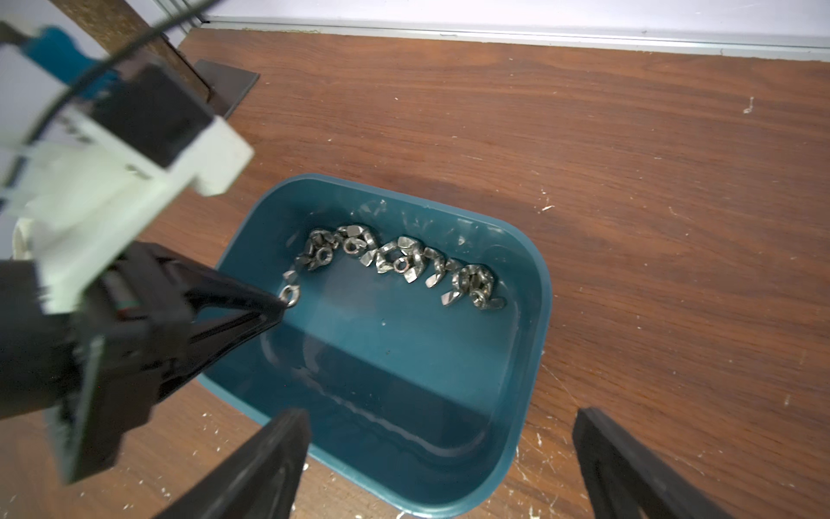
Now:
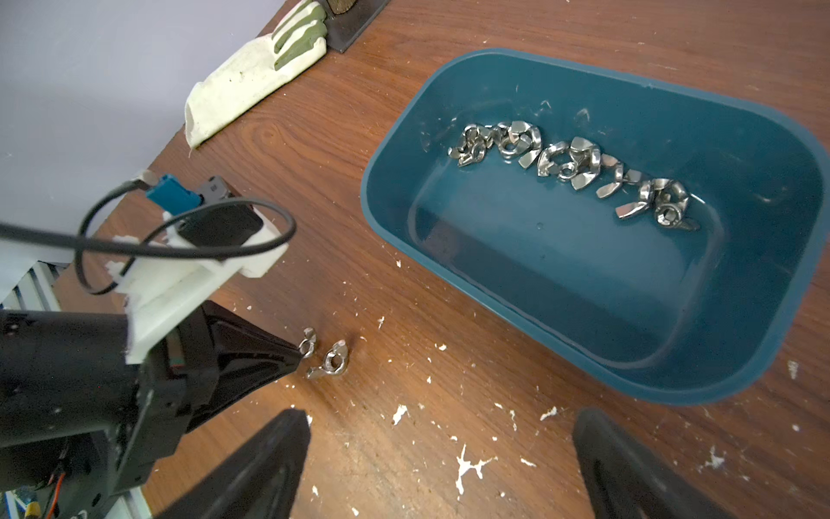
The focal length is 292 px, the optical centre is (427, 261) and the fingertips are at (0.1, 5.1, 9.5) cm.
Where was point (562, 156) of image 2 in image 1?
[396, 251]
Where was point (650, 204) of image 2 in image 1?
[465, 290]
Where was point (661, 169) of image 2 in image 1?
[471, 256]
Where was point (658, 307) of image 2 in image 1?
[480, 385]
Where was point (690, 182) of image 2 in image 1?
[493, 266]
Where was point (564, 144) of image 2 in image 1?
[393, 243]
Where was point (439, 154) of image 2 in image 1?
[290, 262]
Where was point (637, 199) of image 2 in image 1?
[456, 286]
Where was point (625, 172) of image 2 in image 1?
[445, 262]
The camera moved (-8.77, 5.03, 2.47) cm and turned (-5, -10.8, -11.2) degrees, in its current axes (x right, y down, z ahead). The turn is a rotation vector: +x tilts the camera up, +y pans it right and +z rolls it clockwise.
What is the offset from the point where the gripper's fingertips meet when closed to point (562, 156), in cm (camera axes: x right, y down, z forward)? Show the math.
In image 1: (396, 251)
Lens distortion: small
Corrected for the turn = (396, 251) rotated by (5, 10.8, 11.2) degrees = (456, 225)
Parallax in x = 456 - 562 = -106 px
Pixels from centre = 456 - 427 = 29 px
Depth = (focal length * move right - pixels from centre * move ahead) / parallax = (292 * (-8.77) - 29 * 2.47) / (-106) = (-2560.84 - 71.63) / (-106) = -2632.47 / (-106) = 24.8 cm
Right of the camera ≈ 11.4 cm
Down from the camera ≈ -8.3 cm
From the fingertips = (right, down, depth) - fingertips = (11.4, -8.3, 24.8) - (0.1, 5.1, 9.5) = (11.3, -13.4, 15.3) cm
If I closed now, would that point be between the fingertips? no
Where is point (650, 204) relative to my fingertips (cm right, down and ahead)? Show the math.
In image 1: (465, 290)
Lens distortion: small
Corrected for the turn = (465, 290) rotated by (5, 10.8, 11.2) degrees = (518, 278)
Parallax in x = 518 - 650 = -132 px
Pixels from centre = 518 - 427 = 91 px
Depth = (focal length * move right - pixels from centre * move ahead) / parallax = (292 * (-8.77) - 91 * 2.47) / (-132) = (-2560.84 - 224.77) / (-132) = -2785.61 / (-132) = 21.1 cm
Right of the camera ≈ 16.1 cm
Down from the camera ≈ -3.8 cm
From the fingertips = (right, down, depth) - fingertips = (16.1, -3.8, 21.1) - (0.1, 5.1, 9.5) = (16.0, -8.9, 11.6) cm
If I closed now, would that point be between the fingertips? no
